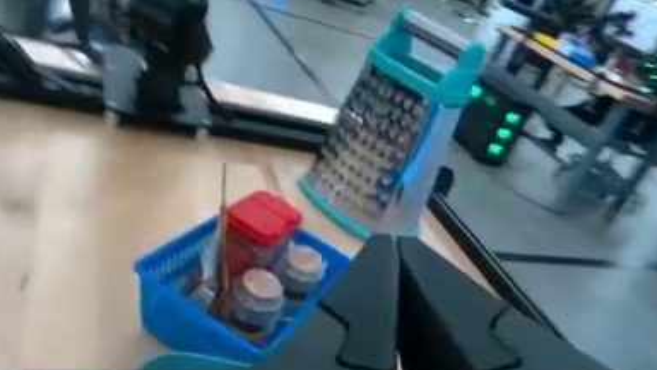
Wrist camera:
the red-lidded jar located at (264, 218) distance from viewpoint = 43.5 cm
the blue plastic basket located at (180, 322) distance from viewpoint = 37.7 cm
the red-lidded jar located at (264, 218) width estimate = 5.2 cm
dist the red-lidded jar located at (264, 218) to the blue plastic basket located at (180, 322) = 10.0 cm
